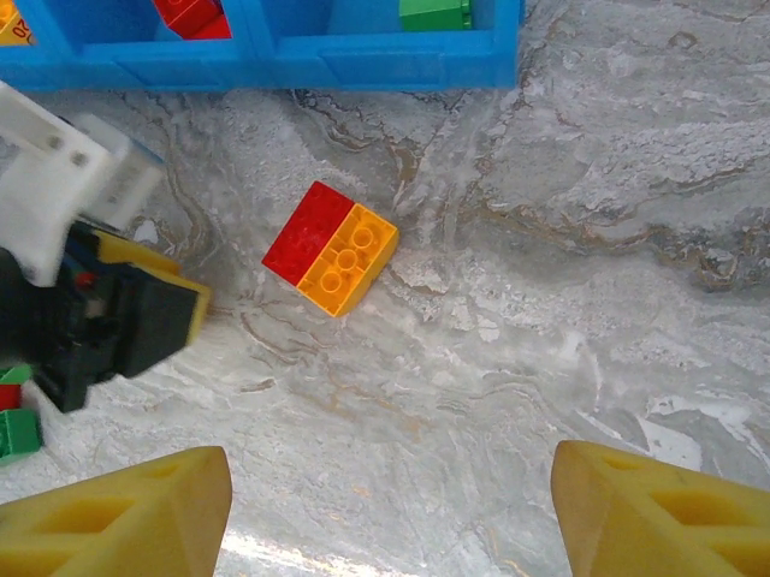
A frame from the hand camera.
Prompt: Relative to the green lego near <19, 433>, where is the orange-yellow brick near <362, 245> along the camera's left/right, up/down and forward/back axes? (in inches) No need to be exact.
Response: Right: 9 inches, up: 5 inches, back: 1 inch

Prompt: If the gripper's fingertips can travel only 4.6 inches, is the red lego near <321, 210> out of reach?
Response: Yes

